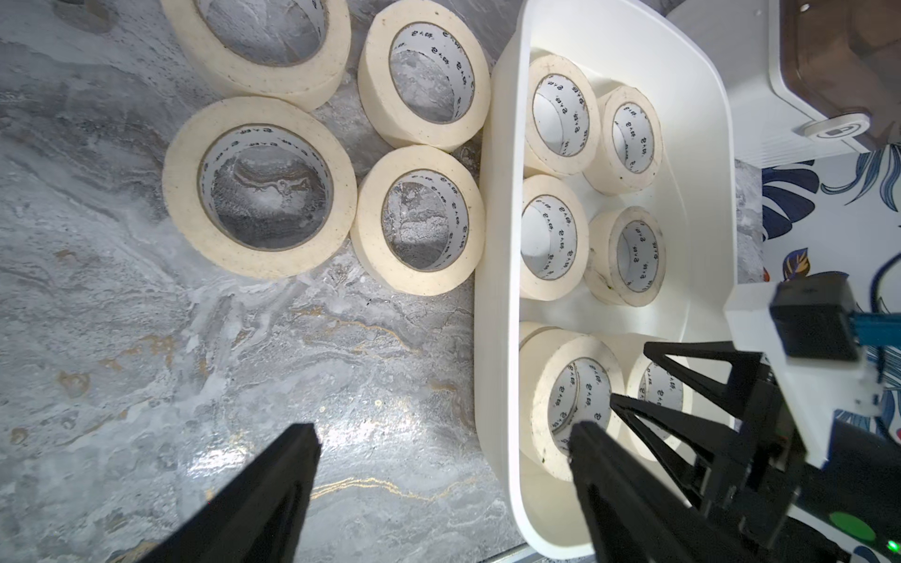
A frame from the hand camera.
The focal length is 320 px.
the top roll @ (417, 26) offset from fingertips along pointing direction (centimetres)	25.6
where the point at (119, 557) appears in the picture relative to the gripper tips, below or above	below
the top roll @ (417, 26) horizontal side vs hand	left
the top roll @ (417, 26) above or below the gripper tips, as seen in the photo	above
